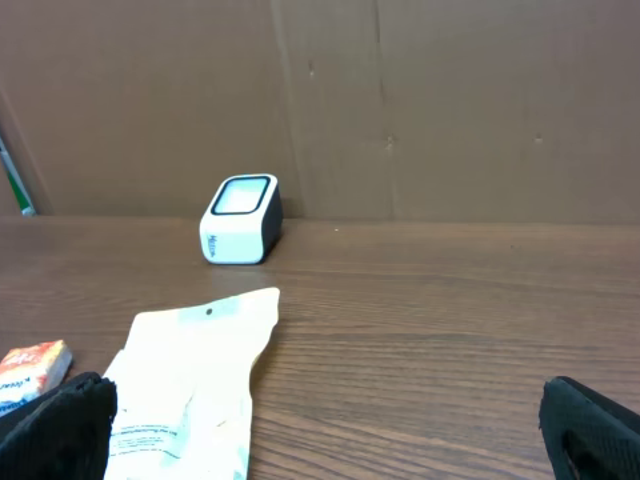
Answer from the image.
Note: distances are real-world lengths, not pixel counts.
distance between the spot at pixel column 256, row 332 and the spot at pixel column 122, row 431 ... 13 cm
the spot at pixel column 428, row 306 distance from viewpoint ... 44 cm
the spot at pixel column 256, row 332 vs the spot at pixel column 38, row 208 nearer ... the spot at pixel column 256, row 332
